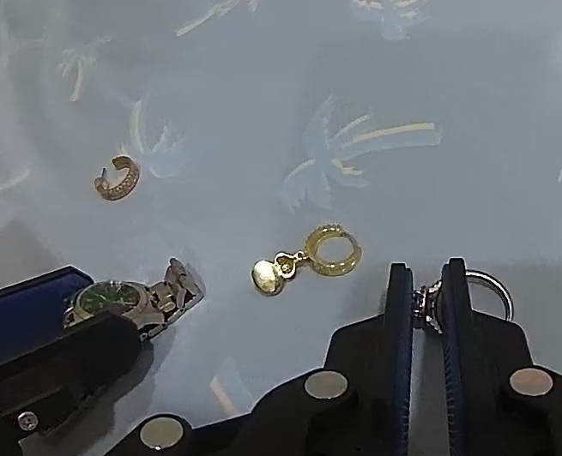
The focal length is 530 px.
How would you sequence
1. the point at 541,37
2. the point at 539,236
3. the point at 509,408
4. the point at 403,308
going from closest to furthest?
the point at 509,408
the point at 403,308
the point at 539,236
the point at 541,37

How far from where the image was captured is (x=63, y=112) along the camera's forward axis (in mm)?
241

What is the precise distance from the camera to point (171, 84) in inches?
8.65

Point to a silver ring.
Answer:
[483, 290]

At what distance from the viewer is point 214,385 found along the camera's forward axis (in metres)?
0.139

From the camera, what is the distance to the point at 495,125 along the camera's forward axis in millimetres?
150

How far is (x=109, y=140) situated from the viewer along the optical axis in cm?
21.5

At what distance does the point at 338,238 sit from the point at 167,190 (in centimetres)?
6.9

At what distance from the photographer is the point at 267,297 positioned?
147mm

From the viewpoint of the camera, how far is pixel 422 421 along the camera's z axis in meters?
0.115

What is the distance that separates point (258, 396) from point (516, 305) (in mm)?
69

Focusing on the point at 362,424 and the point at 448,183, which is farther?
the point at 448,183

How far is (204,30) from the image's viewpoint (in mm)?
236

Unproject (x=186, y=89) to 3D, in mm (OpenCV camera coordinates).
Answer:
(-41, -55, 214)

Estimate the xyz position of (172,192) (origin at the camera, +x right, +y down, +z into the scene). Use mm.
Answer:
(-38, -11, 183)

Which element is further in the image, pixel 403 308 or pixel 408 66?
pixel 408 66

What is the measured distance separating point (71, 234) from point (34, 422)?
0.310ft
